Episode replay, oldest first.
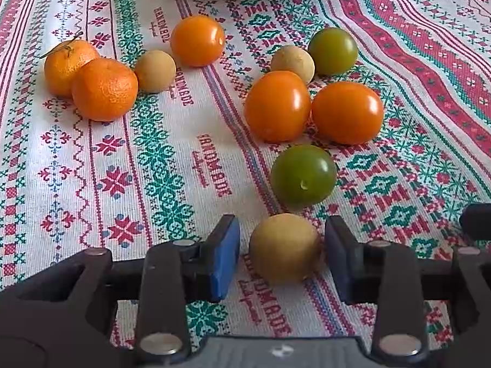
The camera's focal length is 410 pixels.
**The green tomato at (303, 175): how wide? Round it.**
~3 centimeters

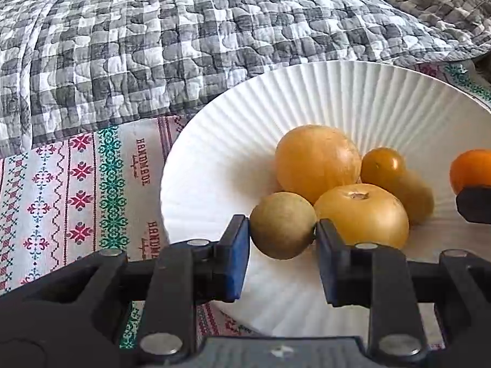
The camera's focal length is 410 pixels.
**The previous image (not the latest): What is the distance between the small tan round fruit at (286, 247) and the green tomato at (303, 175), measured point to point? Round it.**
~4 centimeters

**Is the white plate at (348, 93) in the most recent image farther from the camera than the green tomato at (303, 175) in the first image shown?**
yes

